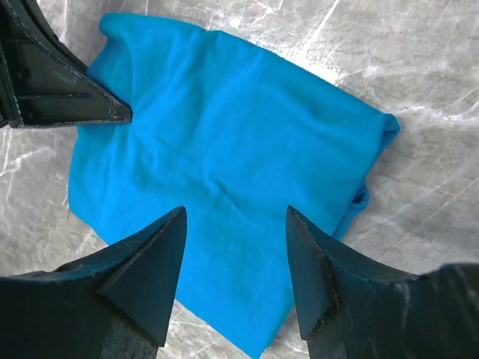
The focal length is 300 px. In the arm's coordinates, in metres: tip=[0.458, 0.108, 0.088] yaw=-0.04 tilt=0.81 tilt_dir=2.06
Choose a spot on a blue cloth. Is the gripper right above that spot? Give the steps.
Blue cloth: at (238, 136)
Going straight down, the gripper lands at: (278, 190)
Gap right in the image ≈ -0.031 m
Gap up in the image ≈ 0.036 m
Image right, in the arm's axes = (cos(yaw), sin(yaw)) = (cos(-0.04), sin(-0.04)) = (0.999, -0.040)
Image up, in the arm's axes = (-sin(yaw), cos(yaw)) = (0.040, 0.999)
Move = gap right × image right + gap up × image up = -0.031 × (0.999, -0.040) + 0.036 × (0.040, 0.999) = (-0.030, 0.037) m
Goal = tip + move = (0.458, 0.108) + (-0.030, 0.037) = (0.428, 0.145) m
Length of the move = √((-0.030)² + 0.037²) = 0.048 m
Lined up (within 0.02 m)? 0.048 ≥ 0.02, so no
